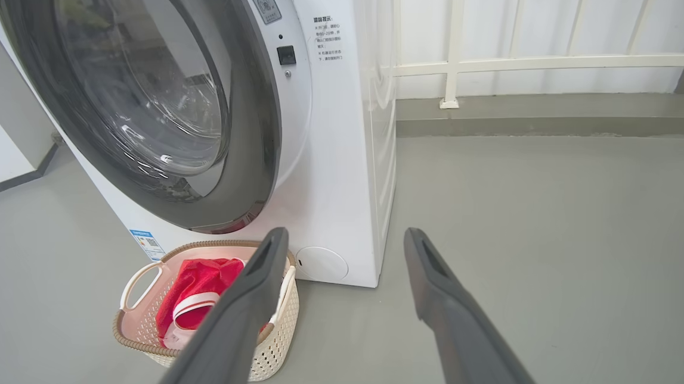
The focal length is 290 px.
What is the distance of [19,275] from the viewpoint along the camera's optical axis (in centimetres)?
72.7

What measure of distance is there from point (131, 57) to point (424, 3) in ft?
2.783

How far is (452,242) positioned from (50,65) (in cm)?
77.0

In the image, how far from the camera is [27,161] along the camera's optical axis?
45.30 inches

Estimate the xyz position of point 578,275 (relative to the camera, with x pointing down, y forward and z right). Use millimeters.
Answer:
(151, 526, 427)

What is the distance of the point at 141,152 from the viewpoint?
0.480m

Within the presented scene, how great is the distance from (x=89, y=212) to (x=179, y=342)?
79.3 cm

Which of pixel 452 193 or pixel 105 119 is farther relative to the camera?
pixel 452 193

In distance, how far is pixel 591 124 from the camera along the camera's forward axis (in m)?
0.905

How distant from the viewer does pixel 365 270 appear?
519 mm

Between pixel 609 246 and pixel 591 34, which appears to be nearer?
pixel 609 246

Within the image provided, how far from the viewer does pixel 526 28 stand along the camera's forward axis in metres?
0.909

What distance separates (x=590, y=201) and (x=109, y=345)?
42.06 inches

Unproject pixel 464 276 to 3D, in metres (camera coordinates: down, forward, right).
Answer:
(0.160, 0.558, 0.232)

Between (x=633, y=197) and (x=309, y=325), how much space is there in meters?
0.781

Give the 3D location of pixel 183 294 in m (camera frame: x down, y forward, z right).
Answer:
(0.154, 0.431, -0.235)

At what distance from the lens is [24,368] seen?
51.1cm

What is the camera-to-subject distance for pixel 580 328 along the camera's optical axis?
44.8cm

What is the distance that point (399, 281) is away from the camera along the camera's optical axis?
1.863 feet

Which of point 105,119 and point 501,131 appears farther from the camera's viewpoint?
point 501,131

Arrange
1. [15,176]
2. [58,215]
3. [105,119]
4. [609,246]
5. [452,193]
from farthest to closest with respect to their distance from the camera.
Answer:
[15,176] > [58,215] > [452,193] > [609,246] > [105,119]

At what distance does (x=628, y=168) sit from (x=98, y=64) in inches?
46.56

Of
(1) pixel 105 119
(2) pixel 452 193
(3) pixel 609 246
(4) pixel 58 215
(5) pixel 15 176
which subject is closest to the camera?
(1) pixel 105 119
